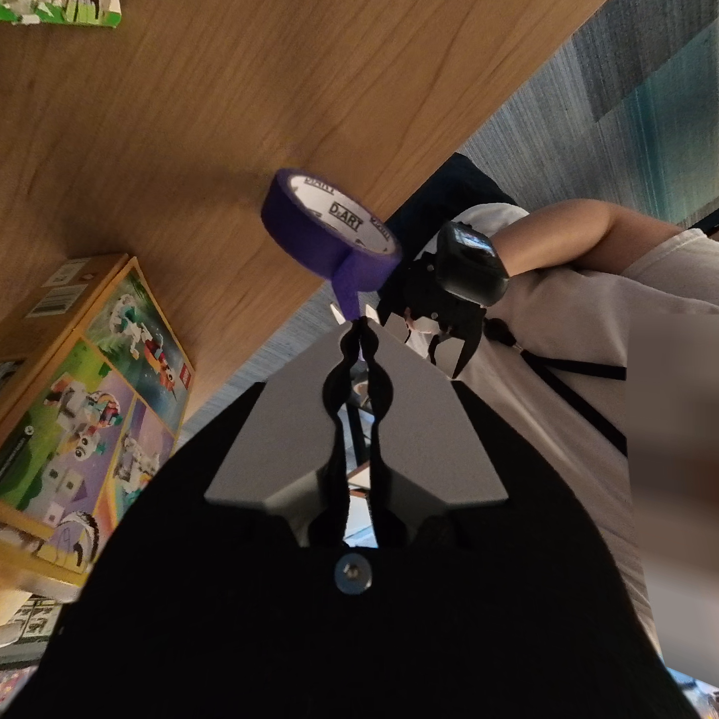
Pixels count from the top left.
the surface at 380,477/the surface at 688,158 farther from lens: the surface at 688,158
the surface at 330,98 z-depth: 8.0 inches
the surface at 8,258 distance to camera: 9.4 inches
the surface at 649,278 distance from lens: 13.7 inches
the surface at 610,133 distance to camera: 53.7 inches
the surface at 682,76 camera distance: 49.4 inches
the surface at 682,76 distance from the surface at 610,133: 11.4 inches
